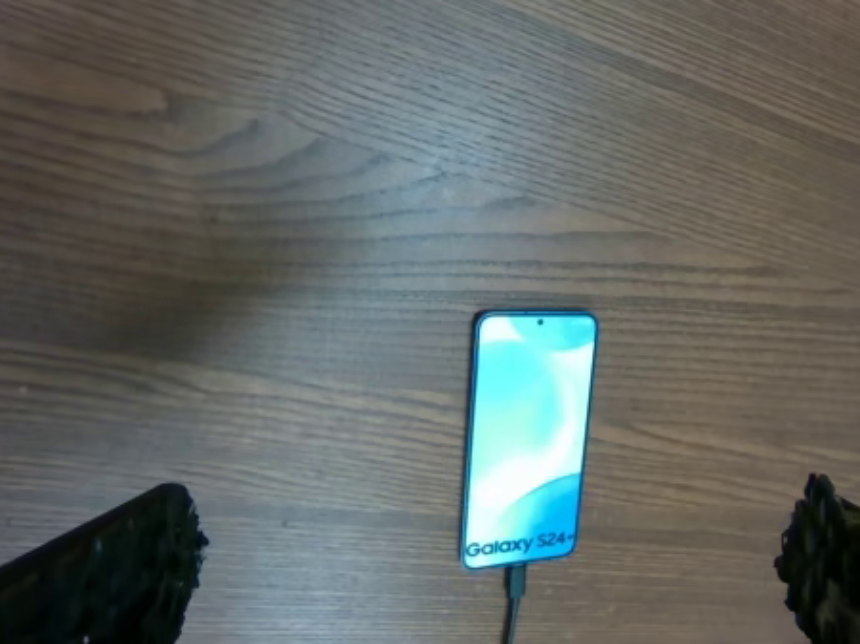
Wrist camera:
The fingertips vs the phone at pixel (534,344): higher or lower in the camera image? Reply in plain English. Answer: The fingertips are lower in the camera image.
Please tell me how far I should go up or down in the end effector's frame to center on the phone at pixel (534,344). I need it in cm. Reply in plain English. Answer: The up/down move of the end effector in its own frame that lines it up with the phone at pixel (534,344) is 11 cm down.
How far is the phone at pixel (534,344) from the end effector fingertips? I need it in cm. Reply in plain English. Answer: The separation between the fingertips and the phone at pixel (534,344) measures 26 cm.
